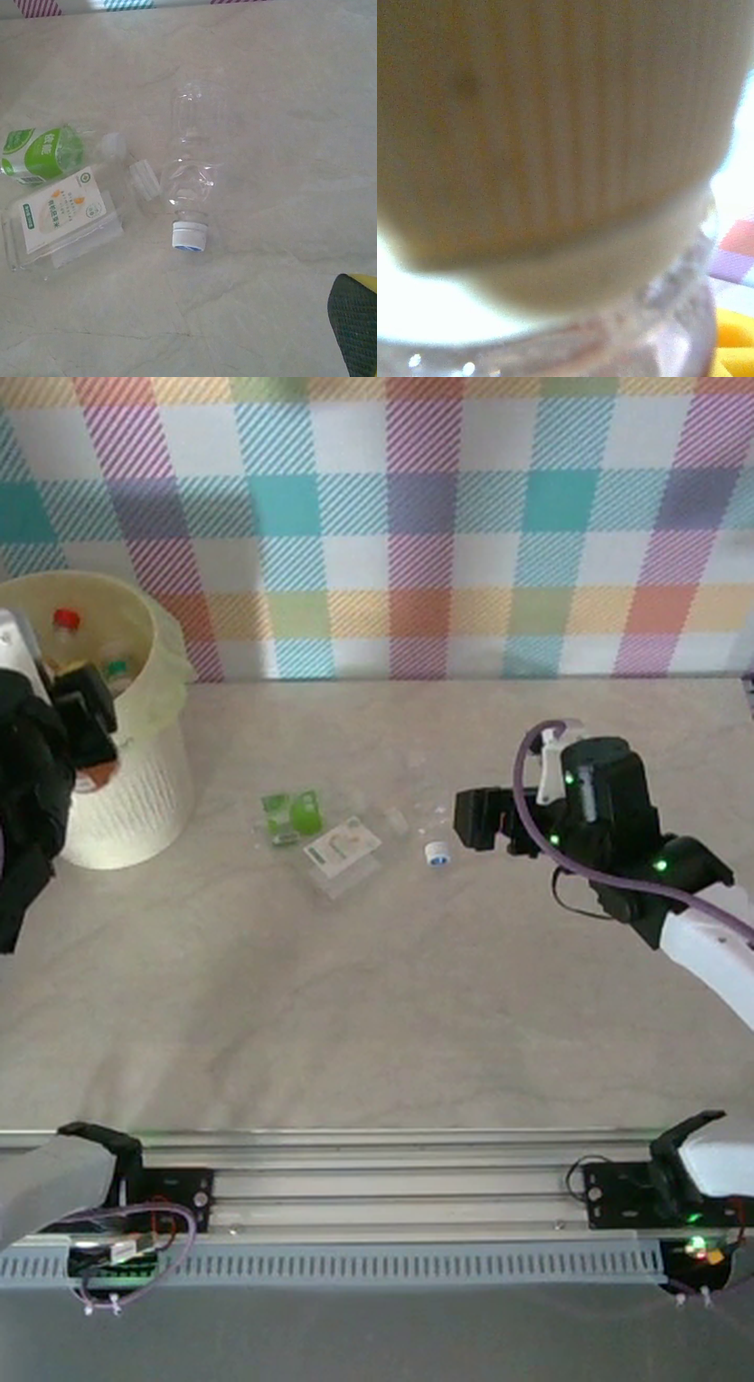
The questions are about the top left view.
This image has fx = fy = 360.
### my fingertips and the green-labelled bottle seen at [38, 155]: how far apart?
325 mm

### How far must the end effector move forward until its tips are level with the white-labelled bottle seen at [63, 218]?
216 mm

### which way to nudge the arm for the white-labelled bottle seen at [63, 218], left or right
left

